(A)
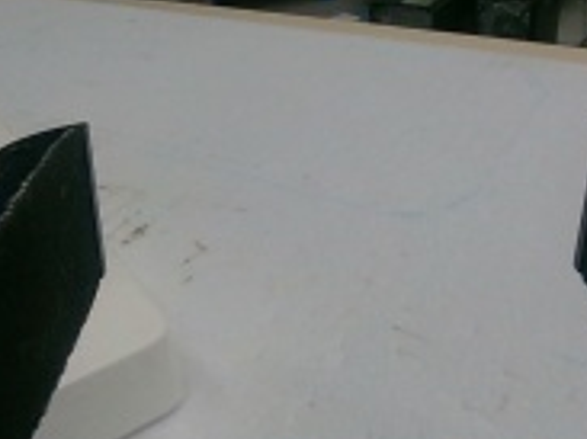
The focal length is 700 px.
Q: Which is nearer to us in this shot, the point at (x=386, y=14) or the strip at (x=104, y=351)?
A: the strip at (x=104, y=351)
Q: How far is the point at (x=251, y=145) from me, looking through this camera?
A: 366 mm
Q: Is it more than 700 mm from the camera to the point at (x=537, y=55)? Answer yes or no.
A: no
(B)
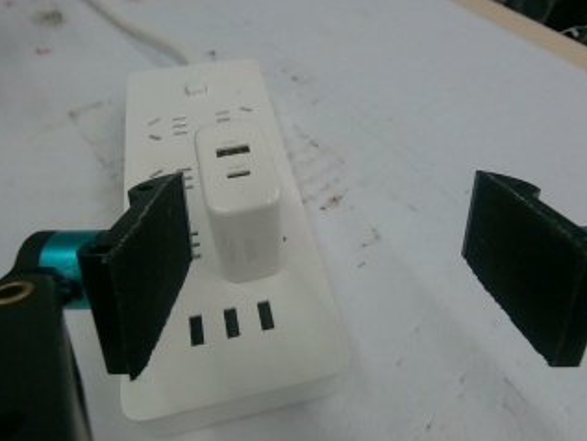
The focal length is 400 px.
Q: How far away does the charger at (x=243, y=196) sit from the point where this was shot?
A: 140 mm
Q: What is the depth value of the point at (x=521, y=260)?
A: 89 mm
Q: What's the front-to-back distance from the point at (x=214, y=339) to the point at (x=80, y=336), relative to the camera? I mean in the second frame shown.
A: 30 mm
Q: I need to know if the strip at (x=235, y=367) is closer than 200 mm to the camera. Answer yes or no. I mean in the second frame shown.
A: yes
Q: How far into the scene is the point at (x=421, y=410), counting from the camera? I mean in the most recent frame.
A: 171 mm
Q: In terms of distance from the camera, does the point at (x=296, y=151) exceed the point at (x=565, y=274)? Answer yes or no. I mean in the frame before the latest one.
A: yes
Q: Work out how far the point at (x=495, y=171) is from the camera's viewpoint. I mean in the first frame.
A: 326 mm
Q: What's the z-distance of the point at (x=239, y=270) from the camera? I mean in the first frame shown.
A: 277 mm
